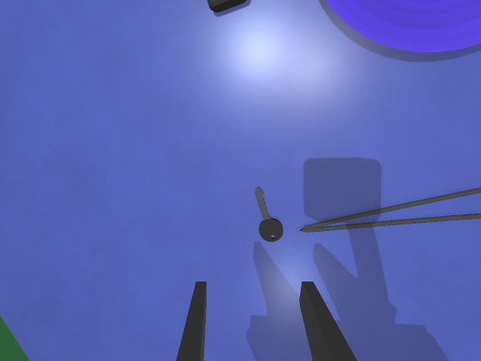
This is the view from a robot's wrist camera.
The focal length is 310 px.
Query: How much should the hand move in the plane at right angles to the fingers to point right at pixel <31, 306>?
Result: left by 21.9 centimetres, then down by 16.6 centimetres
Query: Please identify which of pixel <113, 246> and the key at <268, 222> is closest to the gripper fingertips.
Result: the key at <268, 222>
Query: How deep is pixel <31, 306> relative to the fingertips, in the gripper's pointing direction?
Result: 14.4 centimetres
